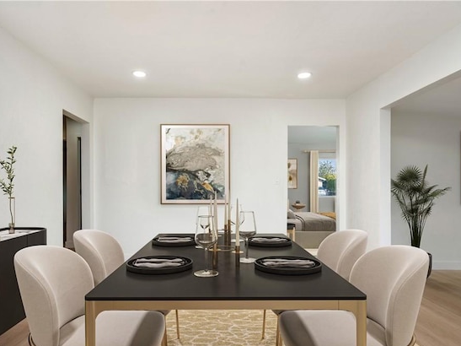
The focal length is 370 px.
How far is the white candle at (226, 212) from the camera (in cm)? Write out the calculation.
Edges: (226, 201), (226, 227)
Physical size ≈ 14.4 cm
Apparent size = 227 - 201 = 26 px
Distance = focal length * physical size / apparent size = 370 * 14.4 / 26 = 204.9 cm
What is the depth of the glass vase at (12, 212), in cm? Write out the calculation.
Edges: (11, 196), (11, 233)
Physical size ≈ 32.1 cm
Apparent size = 233 - 196 = 37 px
Distance = focal length * physical size / apparent size = 370 * 32.1 / 37 = 321.0 cm
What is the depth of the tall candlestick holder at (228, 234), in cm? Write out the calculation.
Edges: (227, 219), (228, 245)
Physical size ≈ 14.8 cm
Apparent size = sqrt((228 - 227)^2 + (245 - 219)^2) = 26 px
Distance = focal length * physical size / apparent size = 370 * 14.8 / 26 = 210.6 cm
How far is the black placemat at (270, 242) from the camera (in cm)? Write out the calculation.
Edges: (248, 241), (291, 241)
Physical size ≈ 28.1 cm
Apparent size = 291 - 248 = 43 px
Distance = focal length * physical size / apparent size = 370 * 28.1 / 43 = 241.8 cm
